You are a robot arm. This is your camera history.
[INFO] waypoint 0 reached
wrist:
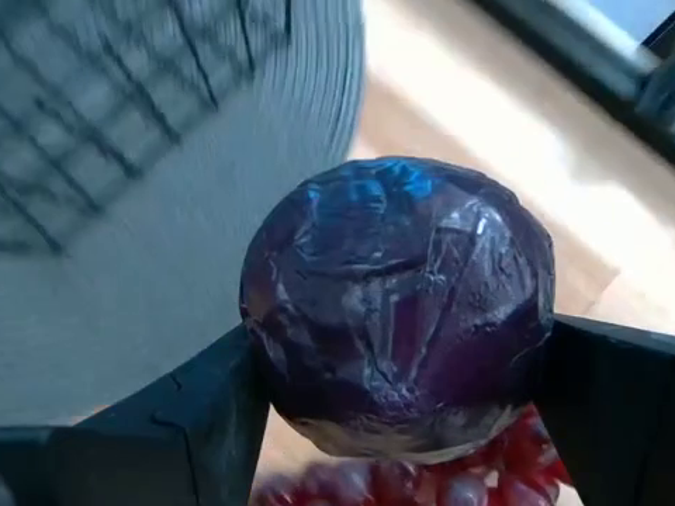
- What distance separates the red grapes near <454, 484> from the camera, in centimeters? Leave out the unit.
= 16.6
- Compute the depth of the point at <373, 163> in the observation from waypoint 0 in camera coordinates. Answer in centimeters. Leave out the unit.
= 9.2
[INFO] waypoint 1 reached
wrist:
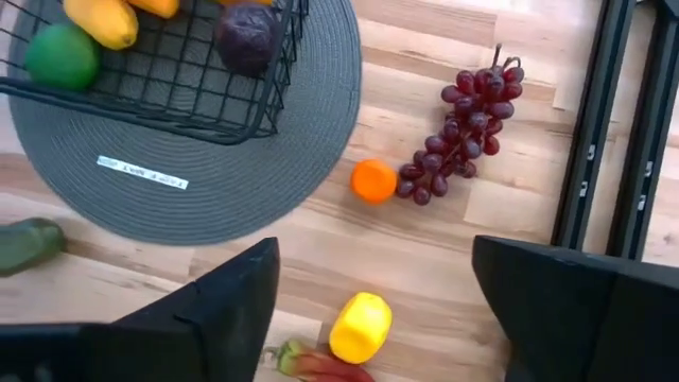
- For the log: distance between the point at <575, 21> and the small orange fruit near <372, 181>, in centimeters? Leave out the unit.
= 27.3
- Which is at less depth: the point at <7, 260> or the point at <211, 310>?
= point at <211, 310>
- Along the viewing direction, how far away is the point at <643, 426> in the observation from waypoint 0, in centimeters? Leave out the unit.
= 6.1
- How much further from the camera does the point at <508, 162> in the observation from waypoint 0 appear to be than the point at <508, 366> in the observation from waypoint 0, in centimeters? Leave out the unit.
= 14.9
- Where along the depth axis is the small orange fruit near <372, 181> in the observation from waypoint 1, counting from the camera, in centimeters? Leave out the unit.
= 32.2
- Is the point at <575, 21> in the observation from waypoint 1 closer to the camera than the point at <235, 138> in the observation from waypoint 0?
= No.
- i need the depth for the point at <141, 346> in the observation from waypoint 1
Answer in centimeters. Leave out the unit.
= 4.5
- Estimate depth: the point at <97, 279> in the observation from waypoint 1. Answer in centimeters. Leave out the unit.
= 35.0
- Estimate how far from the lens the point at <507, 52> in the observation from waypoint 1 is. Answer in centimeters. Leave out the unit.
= 35.3
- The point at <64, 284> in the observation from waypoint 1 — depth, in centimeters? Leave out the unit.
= 35.1
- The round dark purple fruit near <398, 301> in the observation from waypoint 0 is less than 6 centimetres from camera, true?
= No.
